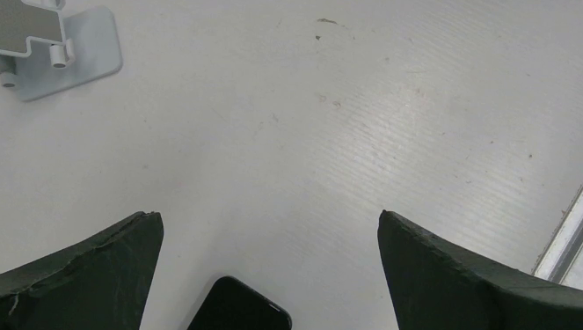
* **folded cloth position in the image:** Not in this picture.
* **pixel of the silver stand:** (25,34)
